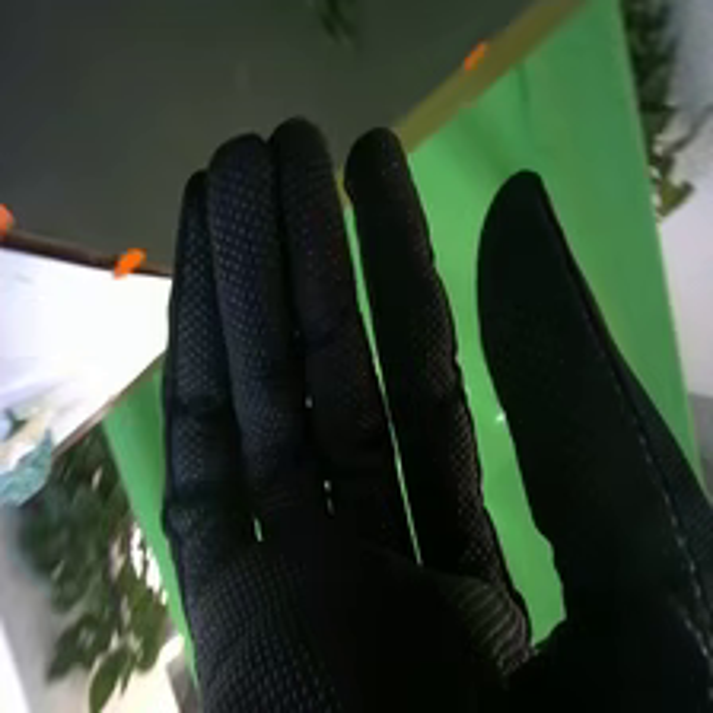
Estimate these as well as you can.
In camera coordinates, the spot at pixel [103, 485] has a depth of 2607 millimeters.
The range from the camera to the spot at pixel [1, 444] is 254 millimeters.
From the viewpoint of this photo, the spot at pixel [109, 179] is 153 millimeters away.
In camera coordinates, the spot at pixel [132, 580] has a depth of 2668 millimeters.
From the lens, the spot at pixel [68, 606] is about 2449 millimeters away.
From the lens, the spot at pixel [603, 58] is about 1184 millimeters away.
By my estimate, the spot at pixel [176, 157] is 170 millimeters from the camera.
Straight-line distance, the spot at pixel [103, 485] to the spot at pixel [176, 157]: 3081 millimeters.
